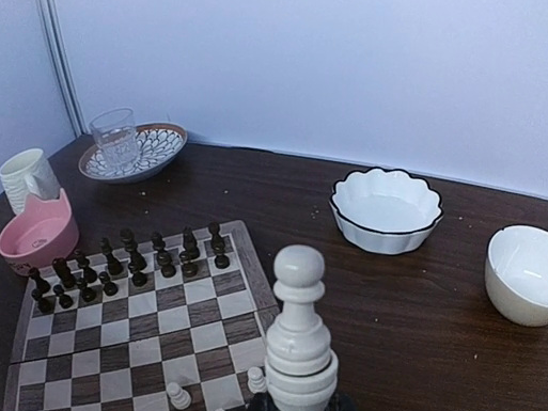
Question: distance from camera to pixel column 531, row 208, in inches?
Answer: around 18.2 inches

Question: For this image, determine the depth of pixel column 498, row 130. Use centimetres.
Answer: around 48.4 centimetres

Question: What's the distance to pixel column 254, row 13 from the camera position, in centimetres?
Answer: around 53.7 centimetres

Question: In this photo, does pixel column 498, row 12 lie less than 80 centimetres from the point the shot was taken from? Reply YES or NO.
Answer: YES

